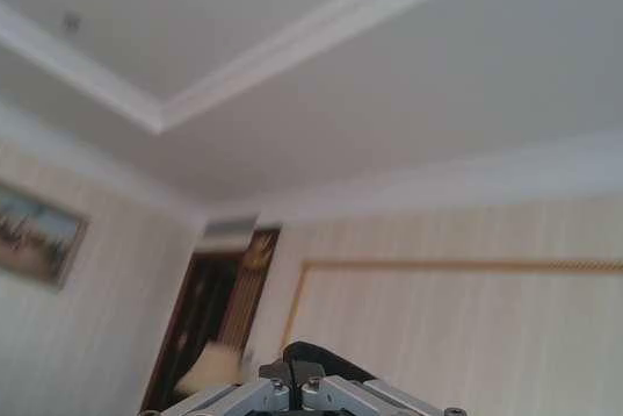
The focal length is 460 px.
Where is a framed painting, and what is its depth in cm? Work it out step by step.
Position in the image: (16, 229)
Edges: (3, 268), (31, 194)
Span in pixels = √((31 − 3)² + (268 − 194)²) = 79 px
Physical span ≈ 57.6 cm
Distance from the camera = focal length × physical span ÷ span in pixels = 460 × 57.6 ÷ 79 = 335.4 cm
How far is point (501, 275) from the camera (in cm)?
195.9
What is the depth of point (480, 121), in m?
1.948
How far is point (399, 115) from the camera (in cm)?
206.9
